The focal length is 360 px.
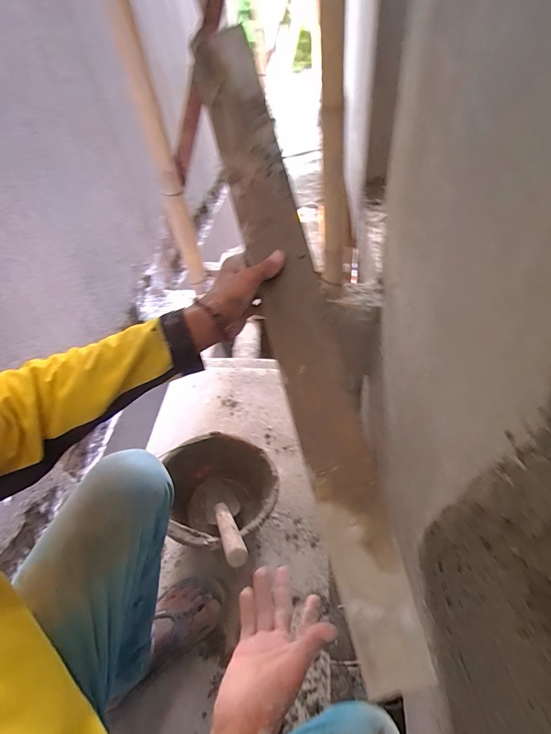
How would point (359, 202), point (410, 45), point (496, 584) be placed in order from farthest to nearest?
point (359, 202)
point (410, 45)
point (496, 584)

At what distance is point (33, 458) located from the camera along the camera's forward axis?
36.7 centimetres

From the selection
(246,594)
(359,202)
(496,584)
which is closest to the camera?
(246,594)

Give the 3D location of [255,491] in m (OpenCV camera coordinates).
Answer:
(-0.049, 0.301, 0.875)

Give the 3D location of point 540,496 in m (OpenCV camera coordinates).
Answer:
(0.272, 0.133, 0.371)

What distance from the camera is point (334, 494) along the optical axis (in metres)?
0.412

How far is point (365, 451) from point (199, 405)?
0.750m

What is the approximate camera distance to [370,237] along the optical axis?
5.683 feet

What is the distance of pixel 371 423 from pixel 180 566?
724 mm

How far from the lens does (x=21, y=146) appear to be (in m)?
0.906

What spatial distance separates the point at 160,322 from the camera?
0.386 metres

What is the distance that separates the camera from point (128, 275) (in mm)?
1477

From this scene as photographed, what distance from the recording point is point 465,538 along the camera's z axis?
57.7cm

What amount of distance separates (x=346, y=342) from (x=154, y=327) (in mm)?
1238

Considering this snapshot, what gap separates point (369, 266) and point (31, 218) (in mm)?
1366

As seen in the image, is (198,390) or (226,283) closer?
(226,283)

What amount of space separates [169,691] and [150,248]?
1.443m

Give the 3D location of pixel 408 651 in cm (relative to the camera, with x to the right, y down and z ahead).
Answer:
(14.5, 30.9, 39.3)

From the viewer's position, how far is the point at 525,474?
0.407m

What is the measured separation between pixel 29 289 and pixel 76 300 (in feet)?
0.610

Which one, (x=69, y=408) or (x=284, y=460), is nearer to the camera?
(x=69, y=408)

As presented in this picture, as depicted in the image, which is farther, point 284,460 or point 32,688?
point 284,460

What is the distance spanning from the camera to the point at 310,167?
2.282 metres
